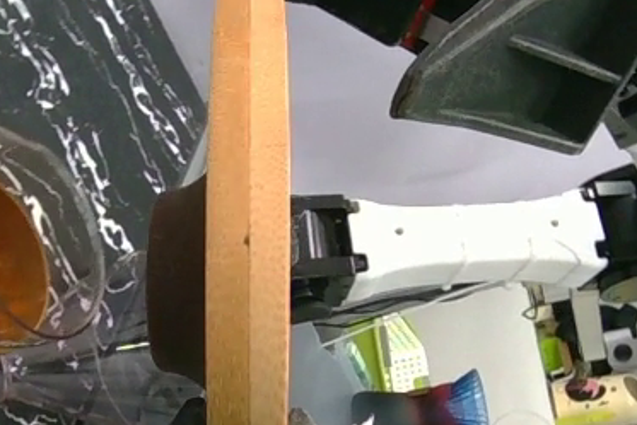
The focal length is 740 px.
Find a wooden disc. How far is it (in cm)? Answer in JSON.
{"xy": [248, 157], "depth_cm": 10.5}
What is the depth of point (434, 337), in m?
2.87
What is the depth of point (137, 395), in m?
0.51
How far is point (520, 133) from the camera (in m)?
0.21
